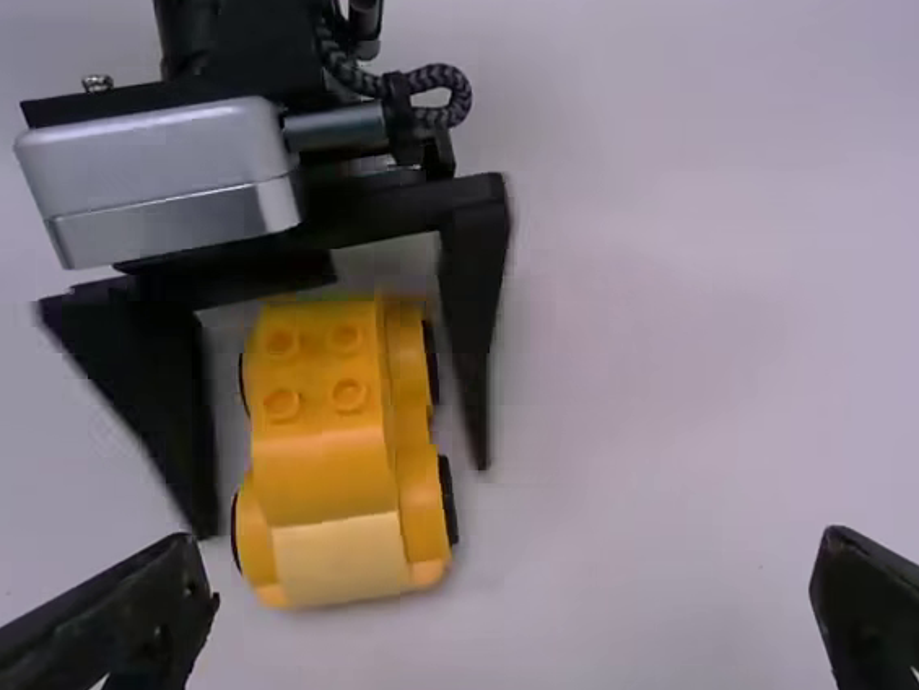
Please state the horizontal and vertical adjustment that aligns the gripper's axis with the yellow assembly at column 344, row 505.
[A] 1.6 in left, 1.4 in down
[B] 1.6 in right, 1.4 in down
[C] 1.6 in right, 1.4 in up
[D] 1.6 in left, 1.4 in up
[A] 1.6 in left, 1.4 in down

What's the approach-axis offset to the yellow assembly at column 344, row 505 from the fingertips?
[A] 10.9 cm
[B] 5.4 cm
[B] 5.4 cm

